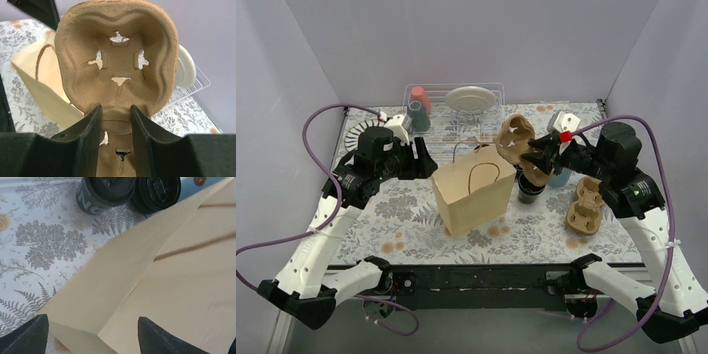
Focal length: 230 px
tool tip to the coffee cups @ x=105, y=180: 28.5 centimetres
